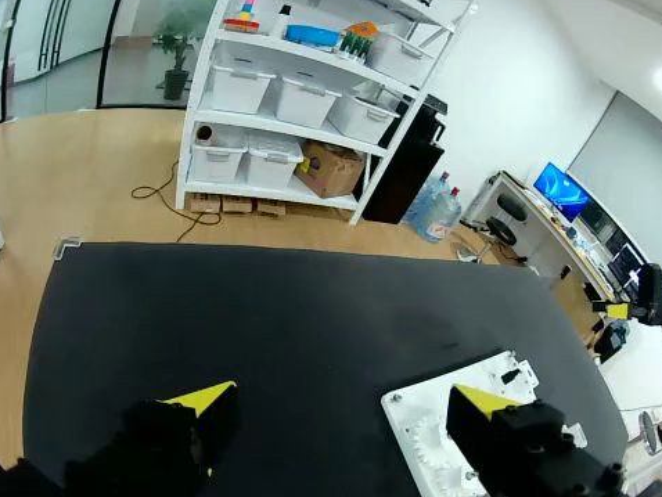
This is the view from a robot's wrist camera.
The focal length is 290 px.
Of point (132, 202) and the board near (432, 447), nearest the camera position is the board near (432, 447).
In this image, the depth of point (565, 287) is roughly 4.5 feet.
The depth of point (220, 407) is 0.3 feet.
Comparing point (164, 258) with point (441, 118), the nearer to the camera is point (164, 258).
